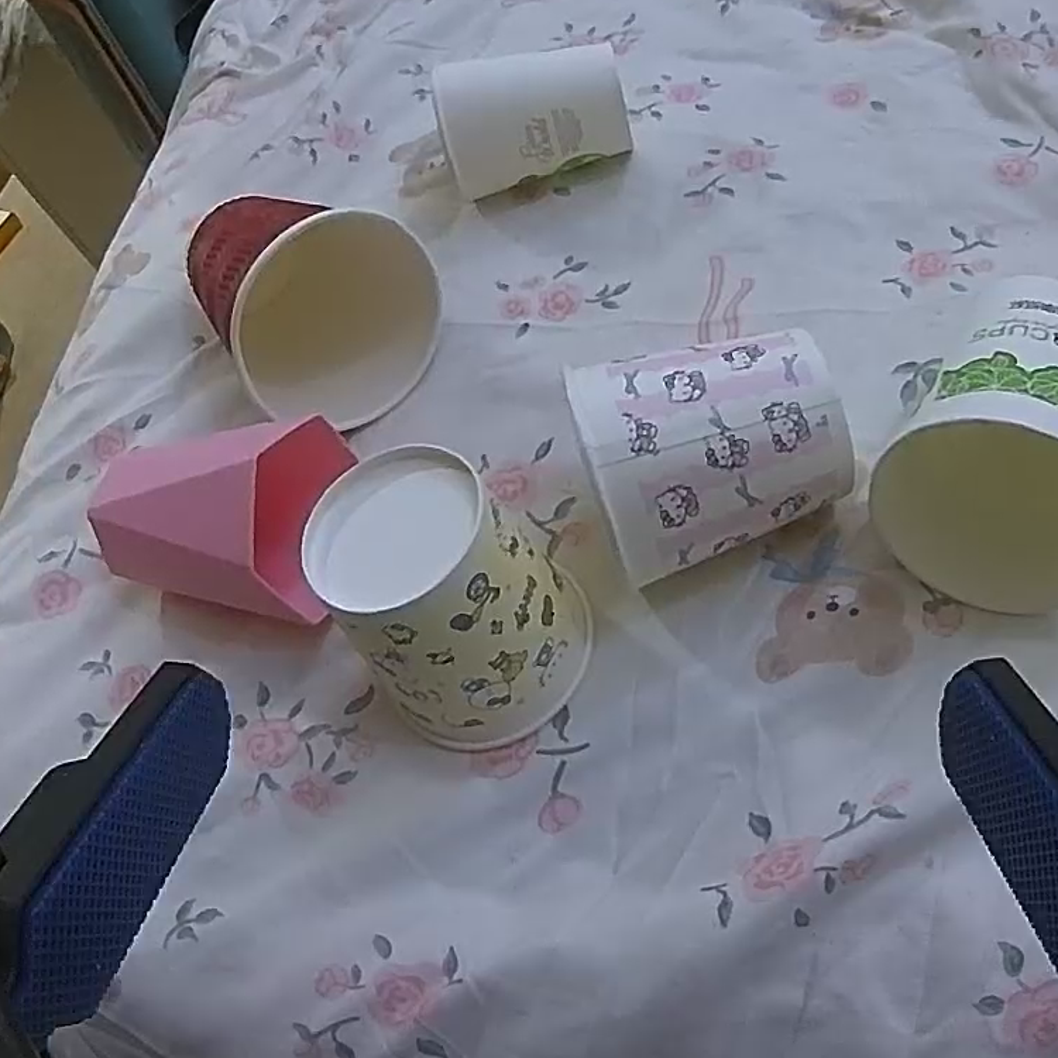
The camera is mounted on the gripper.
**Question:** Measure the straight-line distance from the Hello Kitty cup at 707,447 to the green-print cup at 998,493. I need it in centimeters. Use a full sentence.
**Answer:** Measured in 3D, the distance from the Hello Kitty cup at 707,447 to the green-print cup at 998,493 is 7.8 centimeters.

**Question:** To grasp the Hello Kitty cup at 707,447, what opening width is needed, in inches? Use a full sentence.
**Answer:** Side to side, the width of the Hello Kitty cup at 707,447 is about 2.8 inches.

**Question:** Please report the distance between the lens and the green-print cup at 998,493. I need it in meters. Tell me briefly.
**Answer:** The green-print cup at 998,493 sits 0.201 meters from the camera.

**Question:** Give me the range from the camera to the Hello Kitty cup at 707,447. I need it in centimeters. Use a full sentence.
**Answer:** The camera sees the Hello Kitty cup at 707,447 at a depth of 22.9 centimeters.

